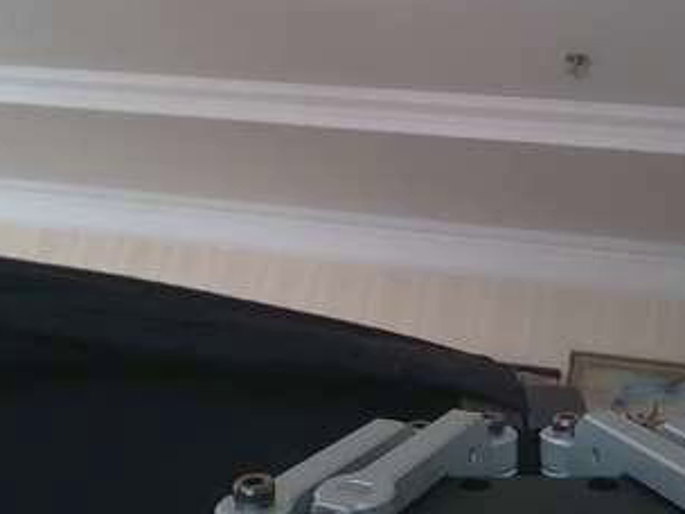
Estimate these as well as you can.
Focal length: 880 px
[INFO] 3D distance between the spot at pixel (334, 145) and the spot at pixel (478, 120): 0.62 meters
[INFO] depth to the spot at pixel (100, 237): 4.62 meters
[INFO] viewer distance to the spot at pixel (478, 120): 3.10 meters
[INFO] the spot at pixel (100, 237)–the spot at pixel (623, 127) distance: 2.76 meters
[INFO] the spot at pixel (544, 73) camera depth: 2.82 meters
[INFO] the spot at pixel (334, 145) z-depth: 3.45 meters
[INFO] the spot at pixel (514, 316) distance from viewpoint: 3.86 meters
